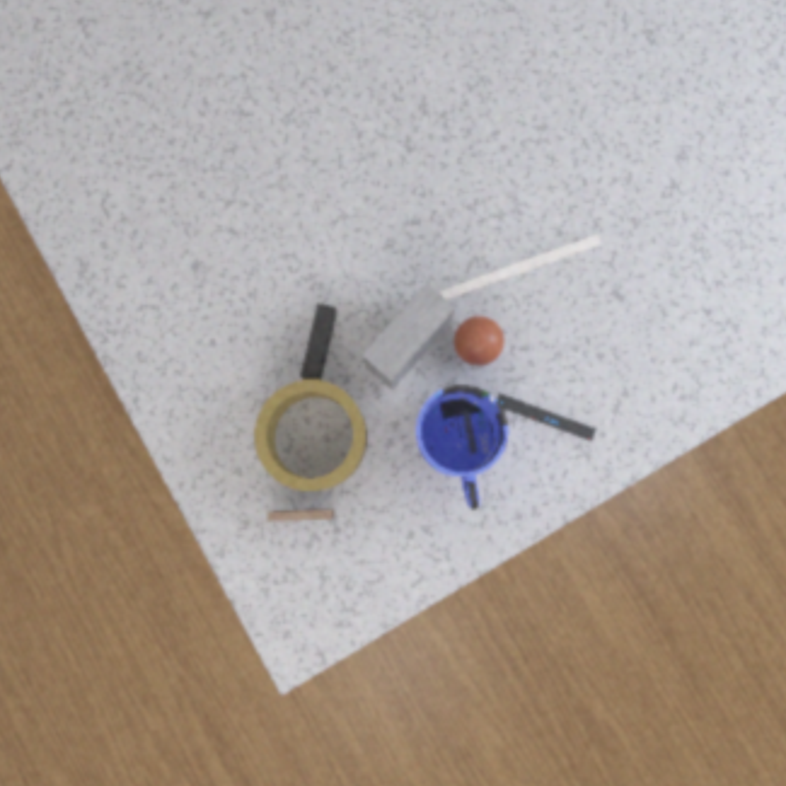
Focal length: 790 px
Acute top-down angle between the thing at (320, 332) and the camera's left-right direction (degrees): 77
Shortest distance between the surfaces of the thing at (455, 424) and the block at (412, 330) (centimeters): 3.4
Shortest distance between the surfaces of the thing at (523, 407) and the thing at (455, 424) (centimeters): 0.8
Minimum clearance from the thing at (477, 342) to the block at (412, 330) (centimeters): 0.9
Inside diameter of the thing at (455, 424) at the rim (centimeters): 7.1
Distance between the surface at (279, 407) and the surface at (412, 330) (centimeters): 13.8
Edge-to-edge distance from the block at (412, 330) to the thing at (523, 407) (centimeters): 7.7
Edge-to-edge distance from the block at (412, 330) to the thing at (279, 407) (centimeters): 3.2
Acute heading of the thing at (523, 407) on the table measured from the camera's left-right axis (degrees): 21
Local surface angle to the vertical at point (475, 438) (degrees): 90
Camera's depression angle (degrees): 83
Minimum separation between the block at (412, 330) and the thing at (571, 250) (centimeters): 1.3
